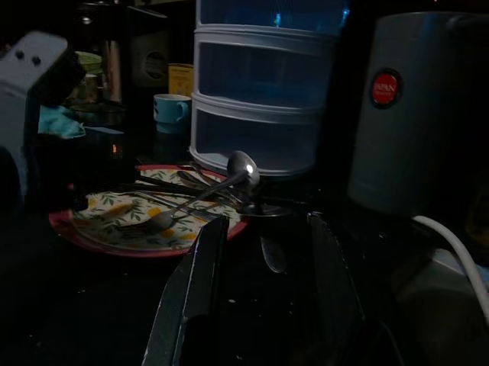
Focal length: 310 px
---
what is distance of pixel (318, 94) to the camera Depth: 541mm.
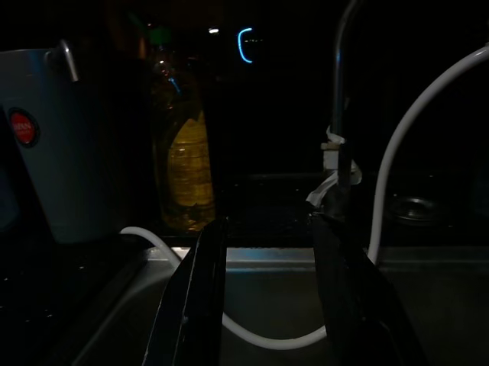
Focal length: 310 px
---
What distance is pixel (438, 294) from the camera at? Close to 368mm.
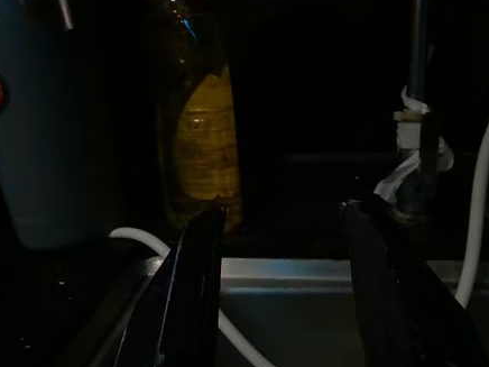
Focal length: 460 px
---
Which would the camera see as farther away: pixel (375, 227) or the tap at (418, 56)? The more distant is the tap at (418, 56).
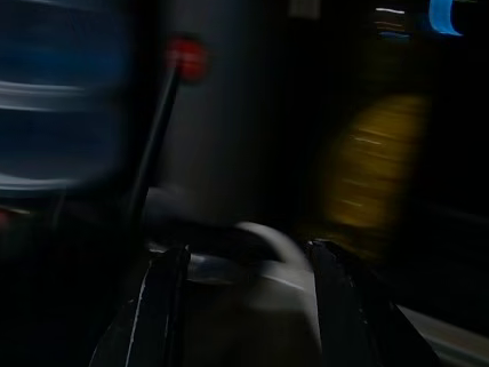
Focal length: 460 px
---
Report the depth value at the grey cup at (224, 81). Its depth is about 422mm.
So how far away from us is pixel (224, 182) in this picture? The camera is 458mm from pixel (224, 182).
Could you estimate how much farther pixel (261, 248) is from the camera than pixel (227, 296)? Depth difference is 63mm.
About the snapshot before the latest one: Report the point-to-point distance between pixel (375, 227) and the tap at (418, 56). 343mm or so.
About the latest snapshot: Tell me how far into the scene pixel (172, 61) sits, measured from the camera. Estimated at 434mm.
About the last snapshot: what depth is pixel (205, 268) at Its depth is about 401mm.
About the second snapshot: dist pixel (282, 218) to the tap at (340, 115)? Approximately 166mm.
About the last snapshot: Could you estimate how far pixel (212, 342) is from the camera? I'd say 365mm.
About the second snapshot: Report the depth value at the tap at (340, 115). Roughly 383mm.
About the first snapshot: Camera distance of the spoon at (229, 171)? Roughly 413mm from the viewpoint.
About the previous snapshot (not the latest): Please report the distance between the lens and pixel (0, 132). I'd say 409mm.
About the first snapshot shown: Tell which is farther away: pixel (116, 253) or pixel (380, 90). Pixel (380, 90), I'd say.
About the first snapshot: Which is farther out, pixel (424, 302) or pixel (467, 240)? Looks like pixel (467, 240).
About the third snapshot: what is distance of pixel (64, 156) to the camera 422mm from the camera.
